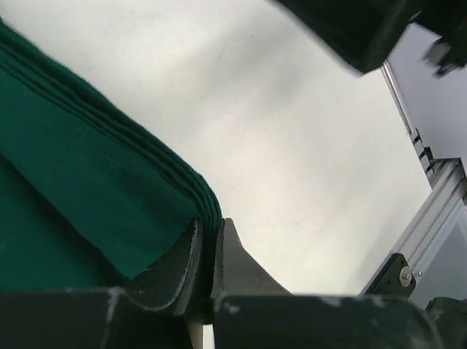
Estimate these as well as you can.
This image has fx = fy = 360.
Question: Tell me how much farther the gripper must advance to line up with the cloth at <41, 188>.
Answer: Approx. 6.0 cm

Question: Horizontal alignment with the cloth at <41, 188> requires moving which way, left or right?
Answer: Left

